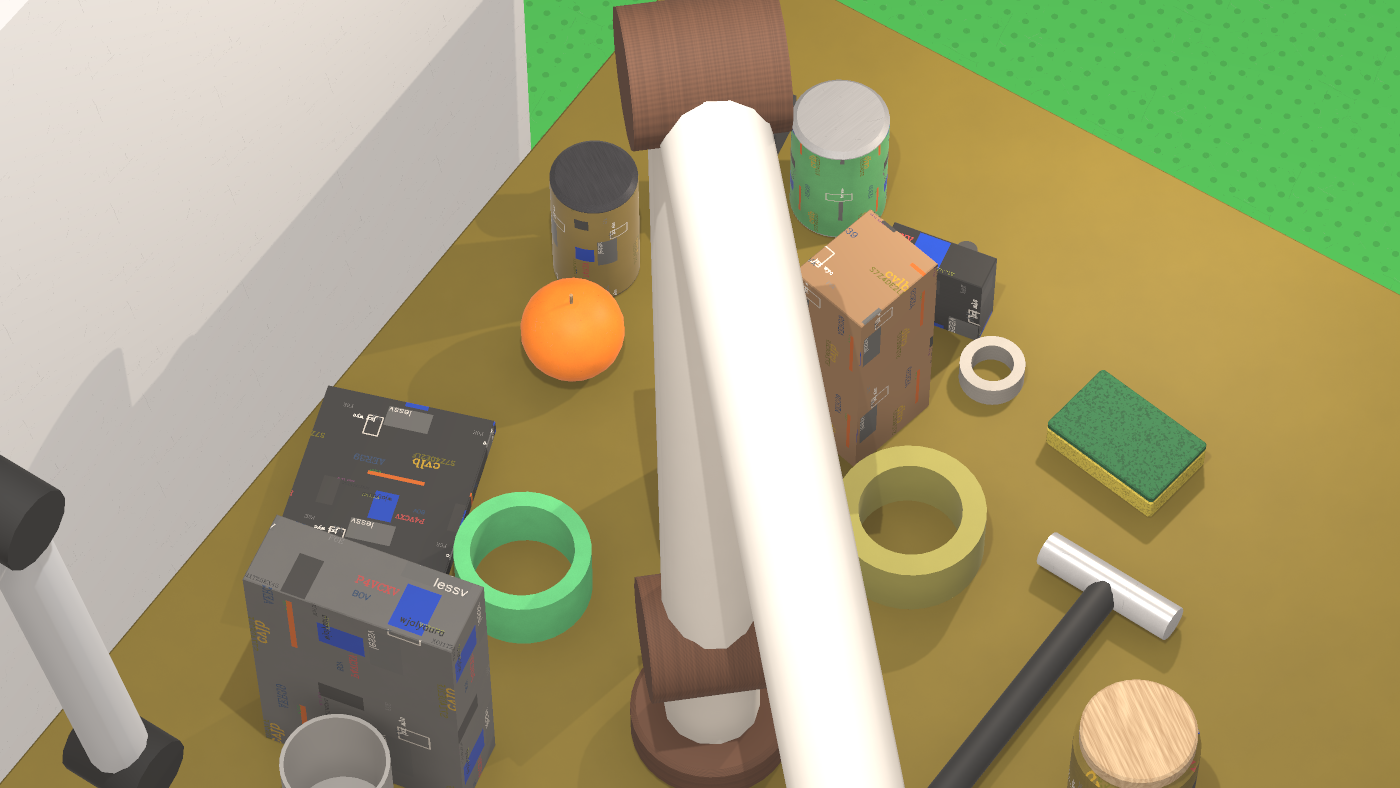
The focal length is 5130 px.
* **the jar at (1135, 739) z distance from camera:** 11.6 feet
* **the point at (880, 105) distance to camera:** 12.6 feet
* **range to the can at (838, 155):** 12.6 feet
